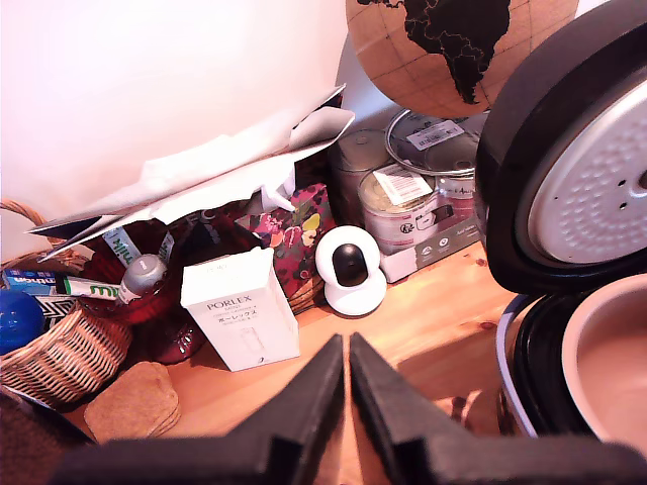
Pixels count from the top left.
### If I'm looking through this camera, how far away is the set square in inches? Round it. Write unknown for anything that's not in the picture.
unknown

### Quick one: depth of the spot at pixel 264,317 in inches? Round it.
19 in

### How far is the spot at pixel 420,198 away from the spot at pixel 435,239 in inches? Round it.
3 in

